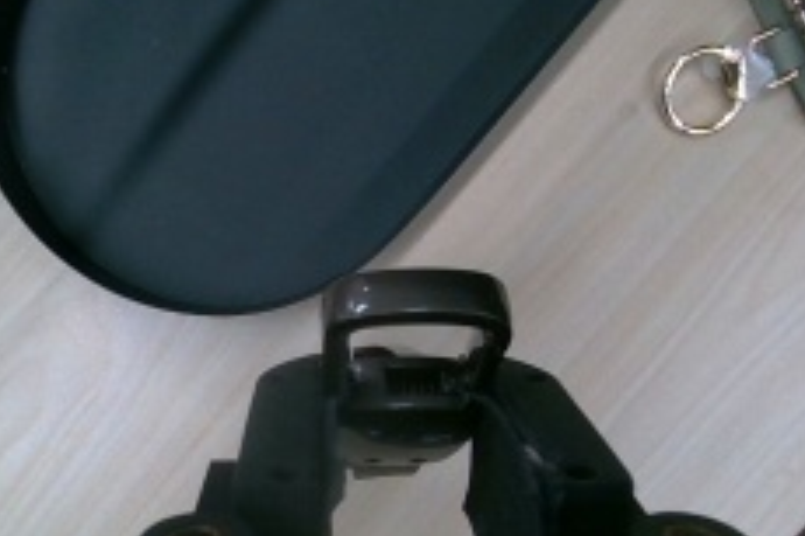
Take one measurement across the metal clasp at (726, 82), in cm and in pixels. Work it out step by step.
Real size: about 2.4 cm
Endpoints: (711, 46), (738, 110)
Size in the image = sqrt((738 - 711)^2 + (110 - 46)^2) = 69 px
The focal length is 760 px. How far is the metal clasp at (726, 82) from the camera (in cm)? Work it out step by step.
Distance from the camera = focal length * real size / size in the image = 760 * 2.4 / 69 = 26.4 cm
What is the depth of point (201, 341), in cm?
26.8
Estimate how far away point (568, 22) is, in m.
0.254
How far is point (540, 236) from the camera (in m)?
0.265
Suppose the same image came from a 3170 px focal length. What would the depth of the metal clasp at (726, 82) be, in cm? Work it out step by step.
Distance from the camera = focal length * real size / size in the image = 3170 * 2.4 / 69 = 110.3 cm
